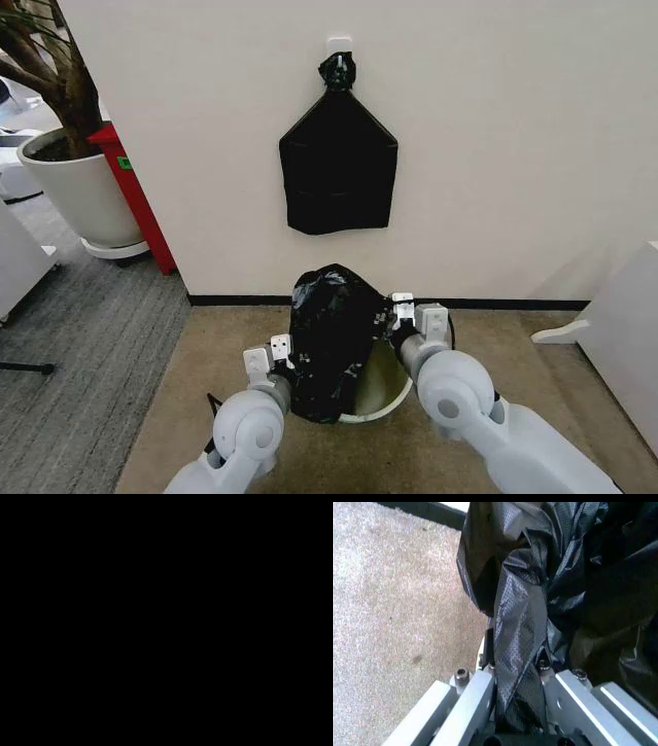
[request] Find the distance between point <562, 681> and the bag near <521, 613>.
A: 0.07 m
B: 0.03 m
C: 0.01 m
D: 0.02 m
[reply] B
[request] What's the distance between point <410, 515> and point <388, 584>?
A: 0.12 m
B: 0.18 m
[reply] B
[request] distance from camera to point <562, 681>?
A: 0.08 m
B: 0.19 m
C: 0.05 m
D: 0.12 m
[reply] A
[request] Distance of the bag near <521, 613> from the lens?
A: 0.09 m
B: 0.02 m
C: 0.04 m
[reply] A
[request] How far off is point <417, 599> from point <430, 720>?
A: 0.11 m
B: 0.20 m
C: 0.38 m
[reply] C
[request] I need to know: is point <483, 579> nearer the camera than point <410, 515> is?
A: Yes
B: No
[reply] A
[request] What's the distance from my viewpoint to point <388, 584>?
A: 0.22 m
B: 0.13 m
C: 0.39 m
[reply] C
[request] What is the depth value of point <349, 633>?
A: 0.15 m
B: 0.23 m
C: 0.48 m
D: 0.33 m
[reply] D
